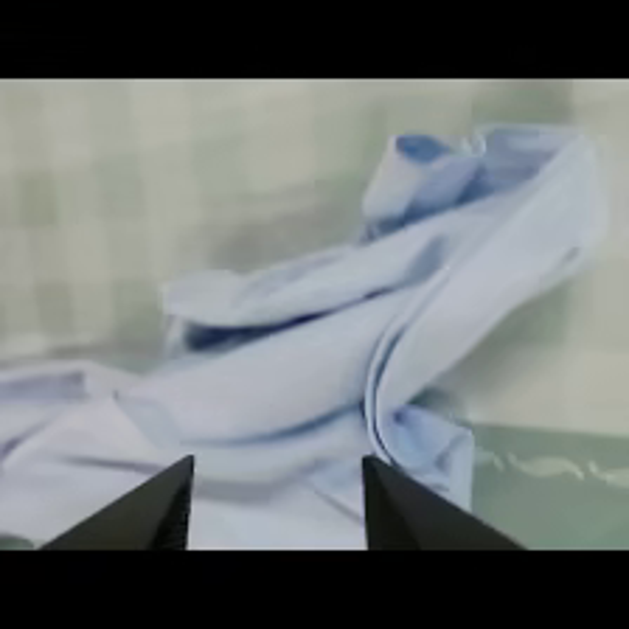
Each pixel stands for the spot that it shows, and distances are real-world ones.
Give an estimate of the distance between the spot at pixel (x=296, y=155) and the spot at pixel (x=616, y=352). 0.174 m.
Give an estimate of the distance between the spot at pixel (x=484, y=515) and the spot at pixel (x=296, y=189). 0.188 m.
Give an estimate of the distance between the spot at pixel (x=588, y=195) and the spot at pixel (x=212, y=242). 0.195 m.
